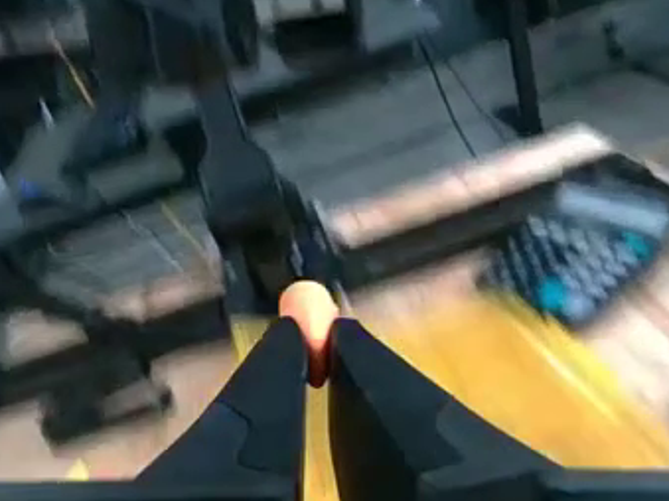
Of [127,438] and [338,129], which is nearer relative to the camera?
[127,438]

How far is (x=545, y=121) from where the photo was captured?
2.853m

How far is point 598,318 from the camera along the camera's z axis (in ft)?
1.751

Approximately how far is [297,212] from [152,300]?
0.743ft

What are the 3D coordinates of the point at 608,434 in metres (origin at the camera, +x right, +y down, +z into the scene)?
(0.177, 0.120, 0.441)

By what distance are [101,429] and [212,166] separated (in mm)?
261

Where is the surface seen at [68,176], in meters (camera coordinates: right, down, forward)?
(-0.434, -0.121, 0.994)

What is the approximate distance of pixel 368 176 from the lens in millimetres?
2867

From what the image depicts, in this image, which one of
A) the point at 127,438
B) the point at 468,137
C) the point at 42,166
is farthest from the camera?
the point at 468,137

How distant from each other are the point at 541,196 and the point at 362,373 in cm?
64.1

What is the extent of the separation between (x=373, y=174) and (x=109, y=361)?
2.328 meters

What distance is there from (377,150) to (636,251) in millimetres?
2565

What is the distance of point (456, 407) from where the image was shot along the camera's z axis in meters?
0.076

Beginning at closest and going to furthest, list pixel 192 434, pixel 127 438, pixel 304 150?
pixel 192 434 < pixel 127 438 < pixel 304 150

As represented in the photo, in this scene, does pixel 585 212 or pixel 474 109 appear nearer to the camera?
pixel 585 212

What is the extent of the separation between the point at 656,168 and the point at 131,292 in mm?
586

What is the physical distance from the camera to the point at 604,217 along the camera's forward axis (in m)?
0.589

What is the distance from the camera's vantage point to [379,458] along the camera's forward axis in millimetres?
71

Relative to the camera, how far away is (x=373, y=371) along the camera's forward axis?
0.280 ft

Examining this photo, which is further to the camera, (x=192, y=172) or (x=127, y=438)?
(x=192, y=172)

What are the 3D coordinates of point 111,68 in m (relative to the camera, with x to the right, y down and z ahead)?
(-0.109, -0.090, 0.300)

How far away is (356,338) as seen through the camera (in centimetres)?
9.8

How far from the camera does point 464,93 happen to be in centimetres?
336.6
